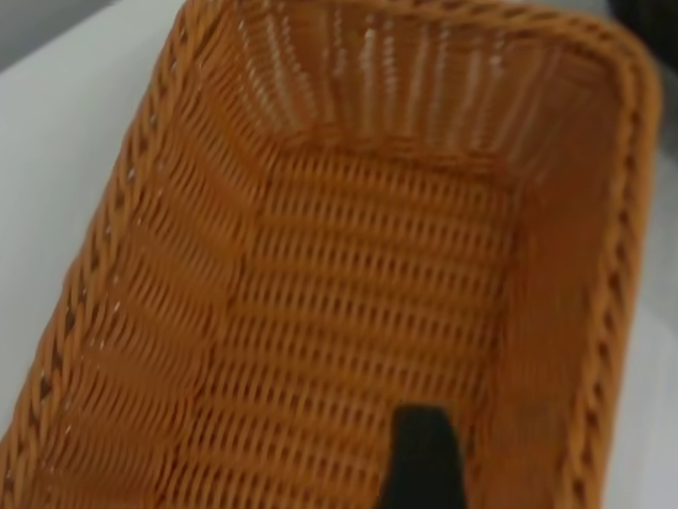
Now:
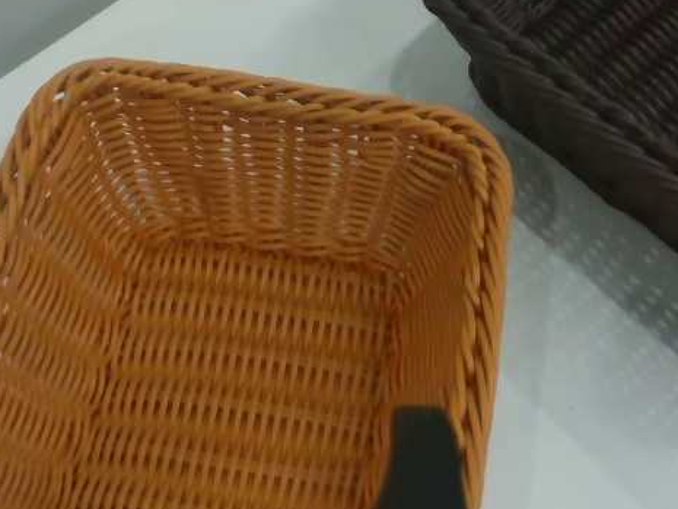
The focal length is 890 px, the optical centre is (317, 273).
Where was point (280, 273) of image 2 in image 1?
[410, 180]
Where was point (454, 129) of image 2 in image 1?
[602, 37]
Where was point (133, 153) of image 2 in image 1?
[275, 56]
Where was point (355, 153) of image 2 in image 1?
[496, 61]
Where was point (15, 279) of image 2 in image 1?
[169, 166]
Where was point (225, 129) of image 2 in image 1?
[368, 33]
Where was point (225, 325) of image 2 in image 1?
[355, 227]
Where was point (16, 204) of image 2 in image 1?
[174, 94]
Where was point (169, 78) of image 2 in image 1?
out of view
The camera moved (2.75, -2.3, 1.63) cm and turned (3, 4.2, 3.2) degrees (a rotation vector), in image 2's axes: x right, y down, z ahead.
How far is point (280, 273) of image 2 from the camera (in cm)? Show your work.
Same point in image 1: (410, 180)
Lens distortion: small
Corrected for the turn = (410, 180) rotated by (-3, -4.2, -3.2) degrees = (340, 224)
Parallax in x = 340 - 280 = 60 px
Pixels from centre = 340 - 317 = 23 px
Depth = (focal length × move right - pixels from centre × move ahead) / parallax = (890 × 2.75 - 23 × 1.63) / 60 = (2447.5 - 37.49) / 60 = 2410.01 / 60 = 40.2 cm
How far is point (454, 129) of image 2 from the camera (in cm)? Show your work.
Same point in image 1: (602, 37)
Lens distortion: small
Corrected for the turn = (602, 37) rotated by (-3, -4.2, -3.2) degrees = (517, 77)
Parallax in x = 517 - 454 = 63 px
Pixels from centre = 517 - 317 = 200 px
Depth = (focal length × move right - pixels from centre × move ahead) / parallax = (890 × 2.75 - 200 × 1.63) / 63 = (2447.5 - 326) / 63 = 2121.5 / 63 = 33.7 cm
